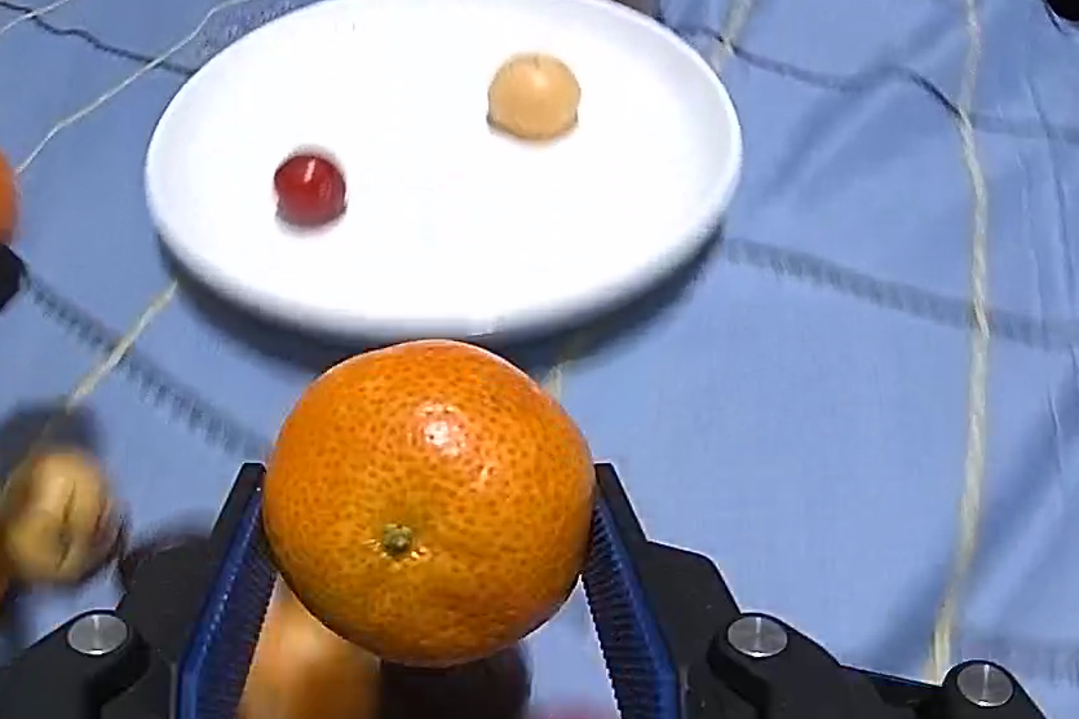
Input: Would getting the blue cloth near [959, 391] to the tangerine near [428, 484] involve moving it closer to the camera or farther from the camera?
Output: closer
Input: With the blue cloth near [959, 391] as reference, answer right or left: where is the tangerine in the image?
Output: left
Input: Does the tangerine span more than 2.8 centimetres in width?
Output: yep
